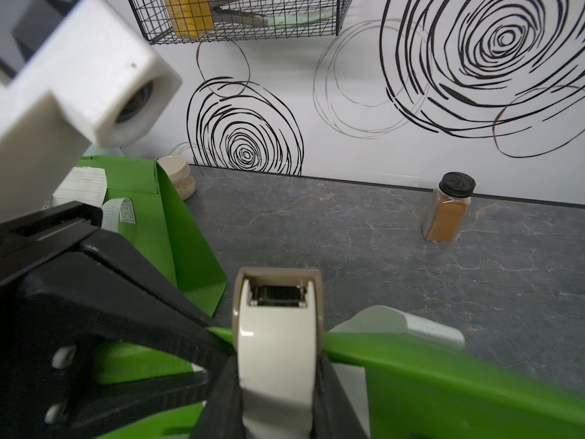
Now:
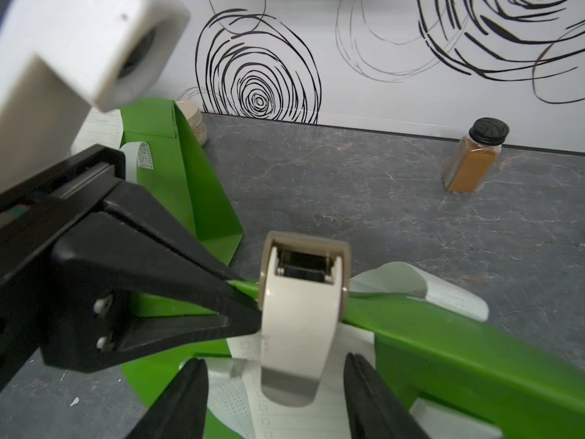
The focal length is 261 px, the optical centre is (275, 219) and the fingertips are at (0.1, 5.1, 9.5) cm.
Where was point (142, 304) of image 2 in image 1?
[106, 366]
